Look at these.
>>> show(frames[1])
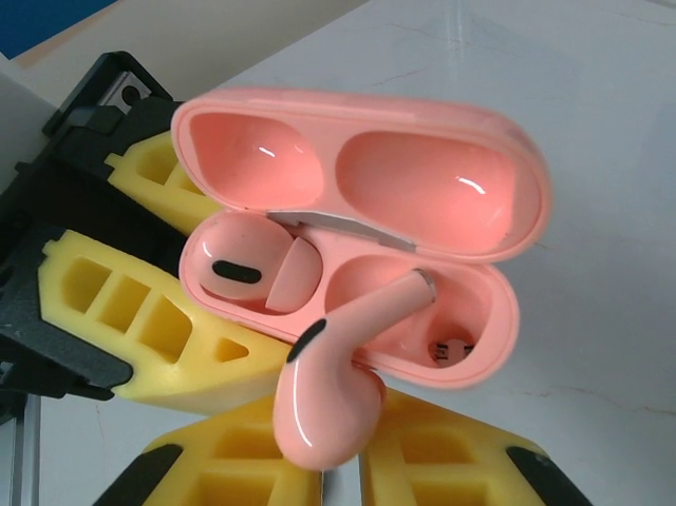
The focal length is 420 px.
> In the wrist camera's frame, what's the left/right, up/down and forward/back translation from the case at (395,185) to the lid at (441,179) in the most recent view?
0.6 centimeters to the right, 0.0 centimeters up, 0.3 centimeters back.
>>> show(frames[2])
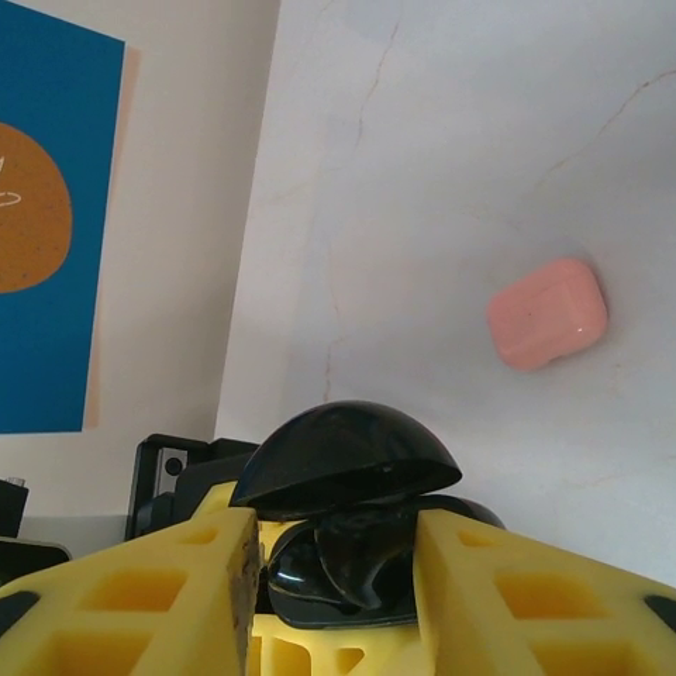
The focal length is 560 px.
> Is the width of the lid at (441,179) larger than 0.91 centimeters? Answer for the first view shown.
Yes.
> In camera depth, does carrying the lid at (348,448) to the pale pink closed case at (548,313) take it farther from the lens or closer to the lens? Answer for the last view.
Farther.
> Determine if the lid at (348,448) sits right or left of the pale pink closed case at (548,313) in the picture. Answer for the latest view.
Left.
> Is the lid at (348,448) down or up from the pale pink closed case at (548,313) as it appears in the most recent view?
Down.
